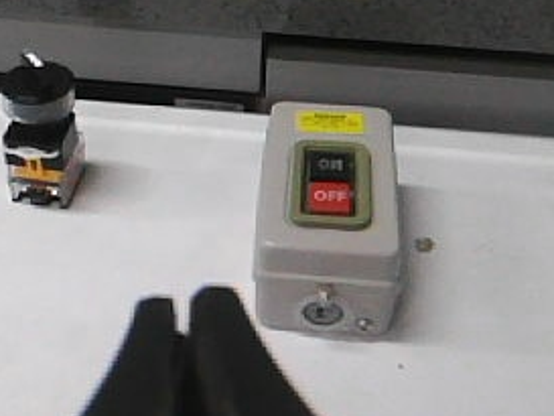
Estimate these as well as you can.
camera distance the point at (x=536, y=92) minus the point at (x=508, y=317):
8 cm
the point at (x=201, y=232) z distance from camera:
46 cm
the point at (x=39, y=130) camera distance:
44 cm
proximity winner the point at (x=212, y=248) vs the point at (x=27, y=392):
The point at (x=27, y=392)
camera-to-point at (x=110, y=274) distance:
44 cm
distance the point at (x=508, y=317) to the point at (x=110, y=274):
17 cm
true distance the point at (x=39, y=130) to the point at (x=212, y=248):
9 cm
